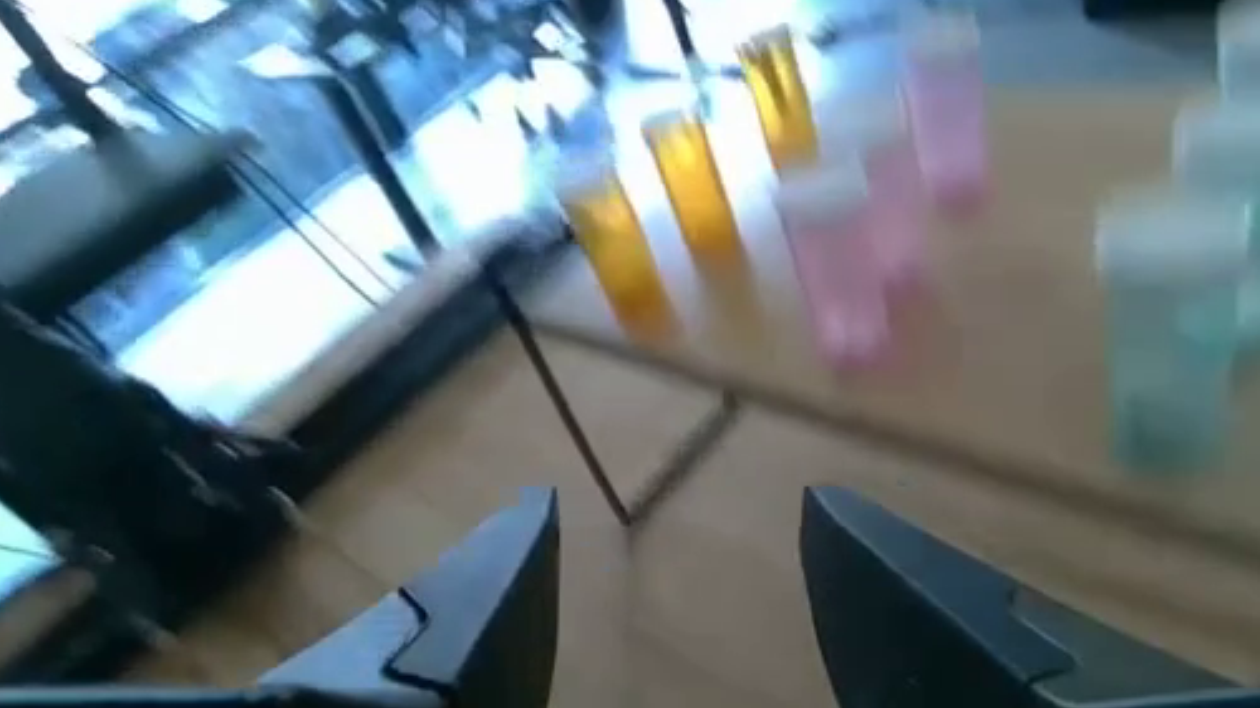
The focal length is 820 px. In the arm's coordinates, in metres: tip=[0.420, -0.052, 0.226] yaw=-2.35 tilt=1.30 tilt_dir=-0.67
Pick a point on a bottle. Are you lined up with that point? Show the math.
Bottle: at (1173, 235)
Going straight down, the gripper lands: below the picture
Gap right in the picture ≈ 0.097 m
Gap up in the picture ≈ 0.075 m
Picture right, in the arm's axes = (cos(yaw), sin(yaw)) = (cos(-2.35), sin(-2.35)) = (-0.703, -0.711)
Picture up, in the arm's axes = (-sin(yaw), cos(yaw)) = (0.711, -0.703)
Move = gap right * picture right + gap up * picture up = 0.097 * (-0.703, -0.711) + 0.075 * (0.711, -0.703) = (-0.015, -0.122) m
New position = tip + move = (0.420, -0.052) + (-0.015, -0.122) = (0.405, -0.174) m
Length of the move = sqrt((-0.015)^2 + (-0.122)^2) = 0.123 m
Lined up (within 0.02 m)? 0.123 >= 0.02, so no
